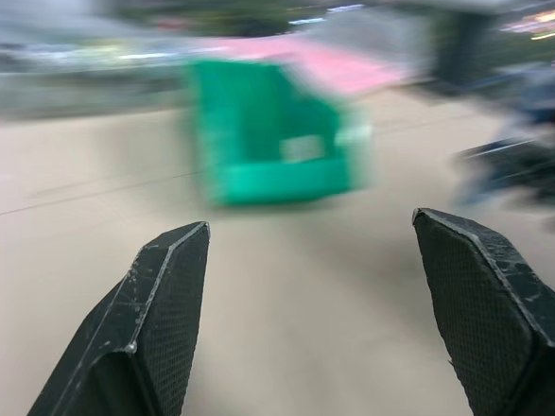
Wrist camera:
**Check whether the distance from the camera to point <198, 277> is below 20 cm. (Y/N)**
Y

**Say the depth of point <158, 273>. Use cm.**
I'd say 6.9 cm.

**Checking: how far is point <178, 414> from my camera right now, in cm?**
About 7.0 cm.

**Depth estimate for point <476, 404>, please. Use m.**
Close to 0.070 m.

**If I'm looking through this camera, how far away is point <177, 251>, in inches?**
Close to 3.0 in.

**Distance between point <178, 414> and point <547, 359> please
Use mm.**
Close to 64 mm.

